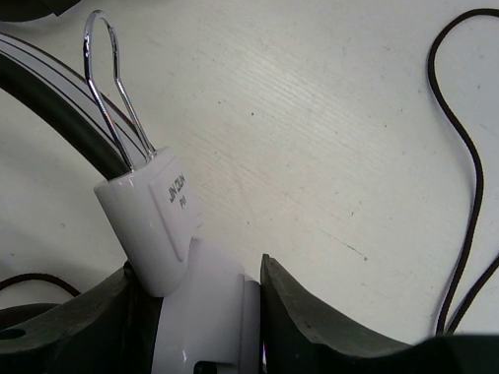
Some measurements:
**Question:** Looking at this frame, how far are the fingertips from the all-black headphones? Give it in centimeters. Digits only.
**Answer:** 20

